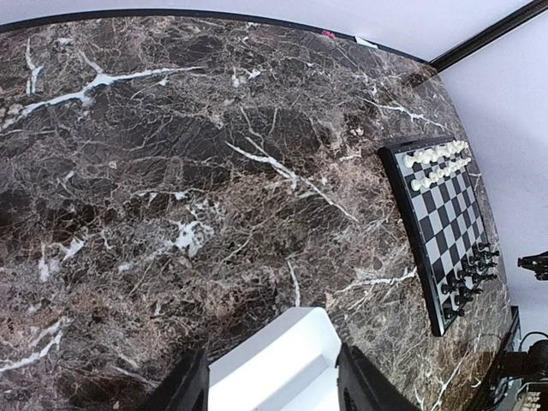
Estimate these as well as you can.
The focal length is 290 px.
[INFO] the surface at (197, 51) camera depth: 275mm
[INFO] nearer the camera, the surface at (276, 304) or the surface at (361, 78): the surface at (276, 304)
[INFO] camera range to the surface at (92, 15): 236mm
[INFO] sensor-to-surface at (182, 39) distance: 270mm
